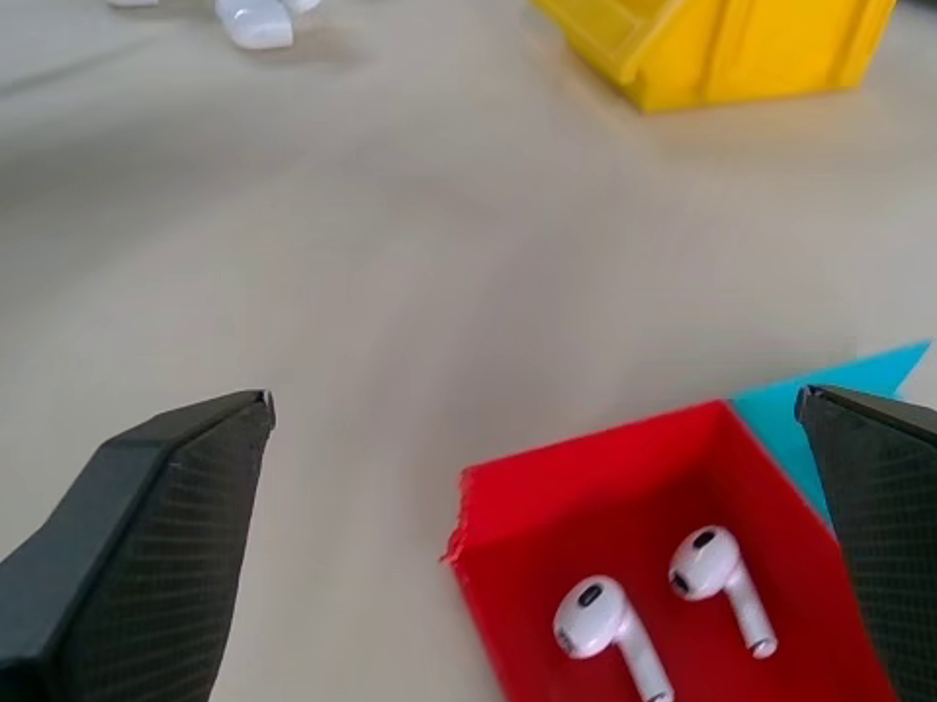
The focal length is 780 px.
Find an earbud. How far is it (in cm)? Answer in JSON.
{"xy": [705, 568], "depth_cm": 19.5}
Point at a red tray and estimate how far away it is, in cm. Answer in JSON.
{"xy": [605, 503], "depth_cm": 21.7}
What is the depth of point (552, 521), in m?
0.214
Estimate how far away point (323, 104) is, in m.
0.390
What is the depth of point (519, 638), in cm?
19.4
